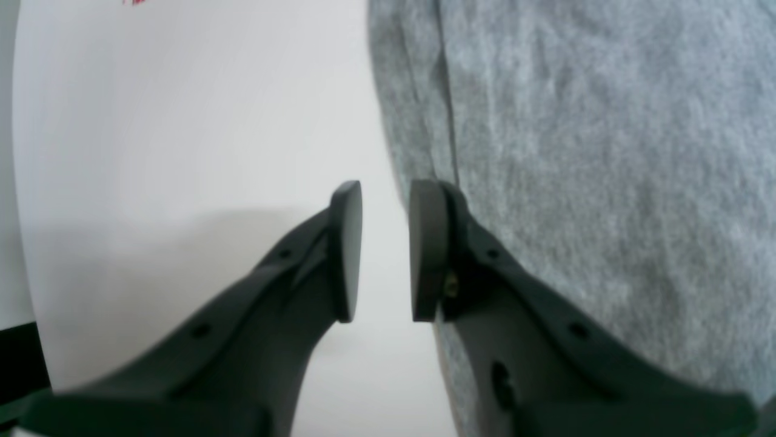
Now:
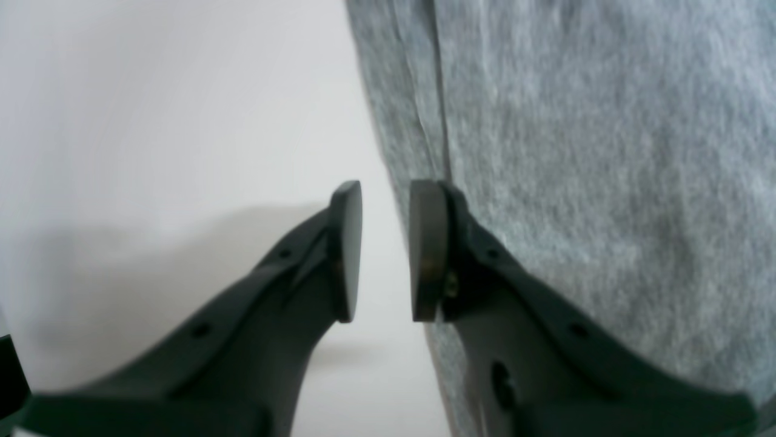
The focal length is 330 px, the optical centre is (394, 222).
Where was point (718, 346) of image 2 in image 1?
[705, 375]
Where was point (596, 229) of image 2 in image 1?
[591, 268]
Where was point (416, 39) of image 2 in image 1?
[432, 103]
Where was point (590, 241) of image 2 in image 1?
[586, 279]
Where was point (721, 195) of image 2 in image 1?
[700, 241]
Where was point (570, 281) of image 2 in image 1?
hidden
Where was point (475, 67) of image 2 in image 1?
[482, 127]
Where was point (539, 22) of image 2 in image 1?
[537, 92]
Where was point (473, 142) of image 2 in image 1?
[481, 191]
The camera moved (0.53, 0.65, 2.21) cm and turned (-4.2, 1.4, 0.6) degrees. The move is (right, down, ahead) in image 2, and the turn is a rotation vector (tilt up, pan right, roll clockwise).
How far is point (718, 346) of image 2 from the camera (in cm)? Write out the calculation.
In image 1: (705, 375)
Lens distortion: small
Corrected for the turn = (705, 375) rotated by (4.2, -1.4, -0.6) degrees = (683, 341)
Shift in x = 683 - 718 = -35 px
Pixels from centre = 683 - 394 = 289 px
Depth = (focal length * move right - pixels from centre * move ahead) / shift = (330 * 0.53 - 289 * 2.21) / (-35) = (174.9 - 638.69) / (-35) = -463.79 / (-35) = 13.3 cm
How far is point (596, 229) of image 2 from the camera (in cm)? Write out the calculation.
In image 1: (591, 268)
Lens distortion: small
Corrected for the turn = (591, 268) rotated by (4.2, -1.4, -0.6) degrees = (579, 241)
Shift in x = 579 - 596 = -17 px
Pixels from centre = 579 - 394 = 185 px
Depth = (focal length * move right - pixels from centre * move ahead) / shift = (330 * 0.53 - 185 * 2.21) / (-17) = (174.9 - 408.85) / (-17) = -233.95 / (-17) = 13.8 cm
